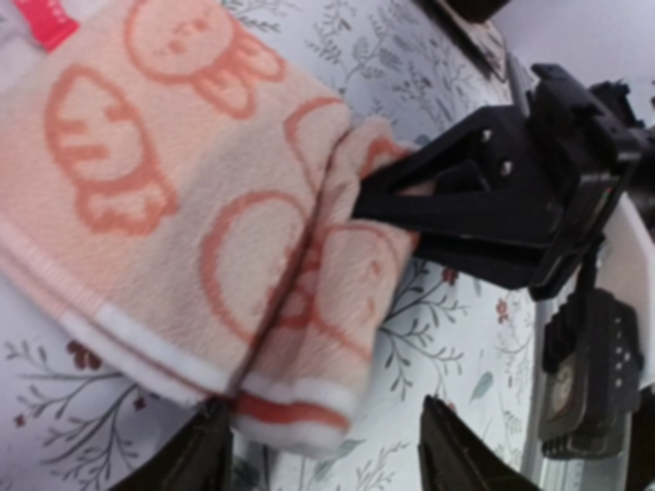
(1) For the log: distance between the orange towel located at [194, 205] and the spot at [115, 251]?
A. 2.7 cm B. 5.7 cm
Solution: A
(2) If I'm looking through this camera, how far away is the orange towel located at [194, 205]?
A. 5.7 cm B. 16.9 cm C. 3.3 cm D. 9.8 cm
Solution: D
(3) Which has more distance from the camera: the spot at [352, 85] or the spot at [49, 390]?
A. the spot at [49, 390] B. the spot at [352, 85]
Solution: B
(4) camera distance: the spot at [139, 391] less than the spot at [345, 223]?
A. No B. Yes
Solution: B
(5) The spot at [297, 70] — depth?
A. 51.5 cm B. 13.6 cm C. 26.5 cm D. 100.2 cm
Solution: B
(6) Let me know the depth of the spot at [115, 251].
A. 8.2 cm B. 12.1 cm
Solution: A
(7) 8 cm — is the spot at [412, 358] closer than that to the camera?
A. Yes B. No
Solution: B
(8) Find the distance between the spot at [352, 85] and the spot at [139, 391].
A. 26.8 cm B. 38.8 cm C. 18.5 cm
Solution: C
